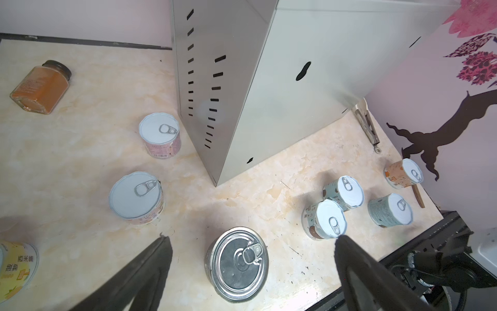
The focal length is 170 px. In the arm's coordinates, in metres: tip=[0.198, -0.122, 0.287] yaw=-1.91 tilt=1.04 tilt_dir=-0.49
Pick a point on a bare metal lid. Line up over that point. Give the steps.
Bare metal lid: at (238, 265)
Spot straight below the gripper: (216, 257)
Gap right in the picture ≈ 0.032 m
Gap up in the picture ≈ -0.009 m
Picture right, in the arm's axes = (cos(yaw), sin(yaw)) = (cos(-1.91), sin(-1.91)) = (-0.333, -0.943)
Picture up, in the arm's axes = (-sin(yaw), cos(yaw)) = (0.943, -0.333)
Move = gap right × picture right + gap up × picture up = 0.032 × (-0.333, -0.943) + (-0.009) × (0.943, -0.333) = (-0.019, -0.027) m
New position = tip + move = (0.198, -0.122) + (-0.019, -0.027) = (0.179, -0.149) m
Distance to move = √((-0.019)² + (-0.027)²) = 0.033 m
Lined up before the move (within 0.02 m)? 0.033 ≥ 0.02, so no
